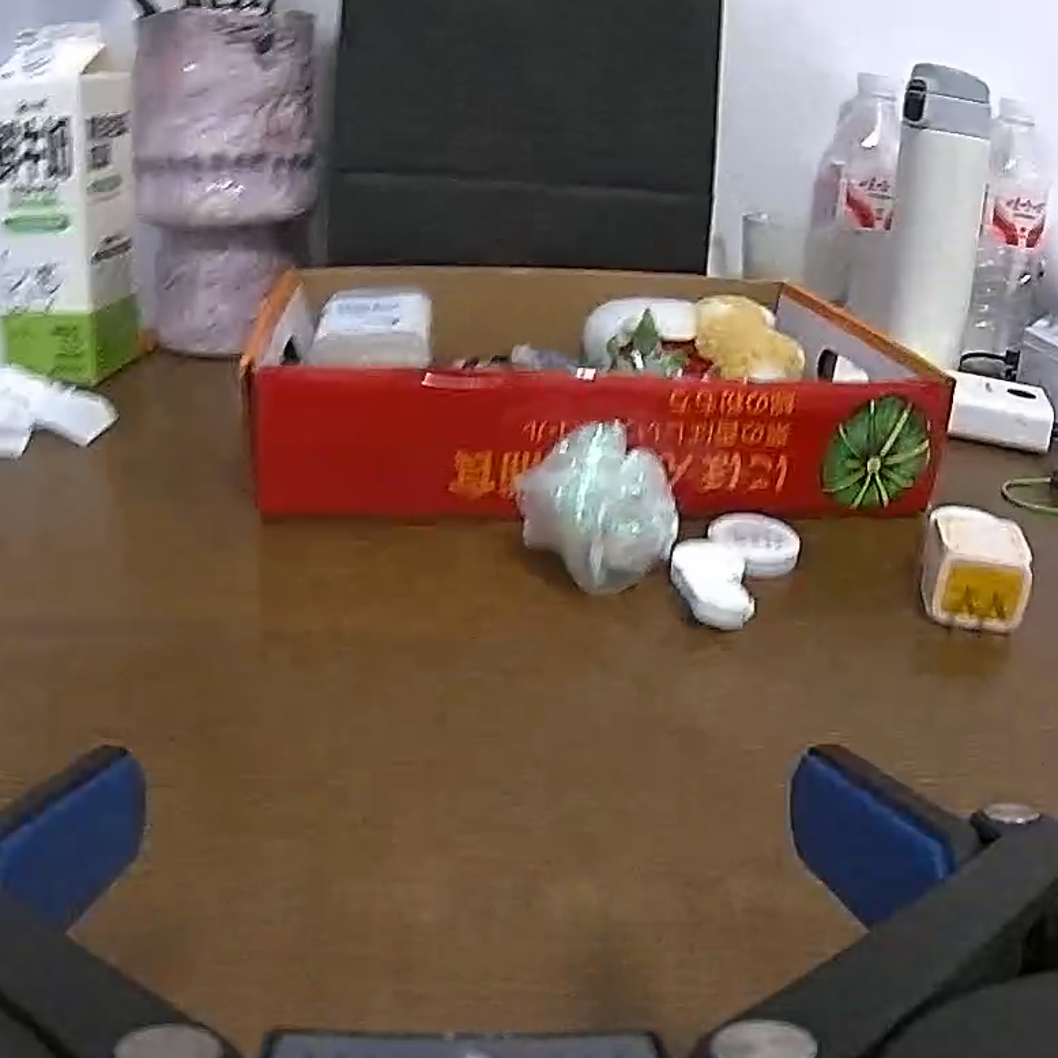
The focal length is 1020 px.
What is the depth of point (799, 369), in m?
0.55
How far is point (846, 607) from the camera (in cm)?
38.5
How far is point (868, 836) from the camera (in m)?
0.11
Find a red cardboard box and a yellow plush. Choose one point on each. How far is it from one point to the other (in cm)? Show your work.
Red cardboard box: pixel (407, 444), depth ~ 42.7 cm
Yellow plush: pixel (740, 339), depth ~ 56.1 cm
Gap in the image plane ~ 19.2 cm
Depth gap = 56.1 - 42.7 = 13.4 cm
Total distance = sqrt(gap in the image plane**2 + depth gap**2) = sqrt(19.2**2 + 13.4**2) = 23.4 cm
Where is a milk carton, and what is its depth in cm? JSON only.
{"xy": [59, 100], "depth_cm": 54.1}
